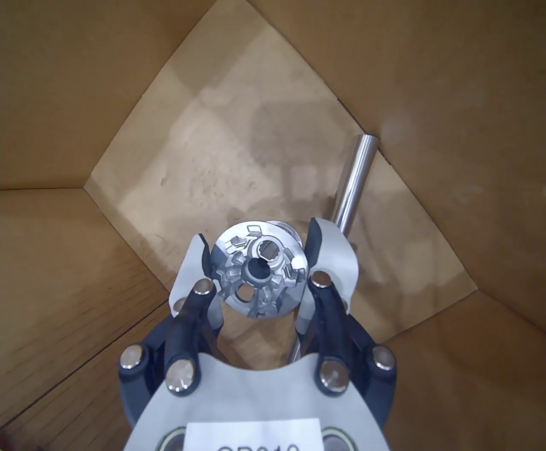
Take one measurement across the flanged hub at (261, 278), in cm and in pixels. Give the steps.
Actual size ≈ 5.1 cm
Edges: (255, 221), (266, 317)
Size in pixels = √((266 − 255)² + (317 − 221)²) = 97 px
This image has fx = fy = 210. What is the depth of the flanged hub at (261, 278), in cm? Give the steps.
Distance from the camera = focal length × actual size / size in pixels = 210 × 5.1 / 97 = 11.0 cm
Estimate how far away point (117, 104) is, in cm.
15.6
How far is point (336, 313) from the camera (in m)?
0.074
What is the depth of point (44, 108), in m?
0.118
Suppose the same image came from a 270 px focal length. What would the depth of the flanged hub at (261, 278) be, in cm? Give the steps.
Distance from the camera = focal length × actual size / size in pixels = 270 × 5.1 / 97 = 14.2 cm
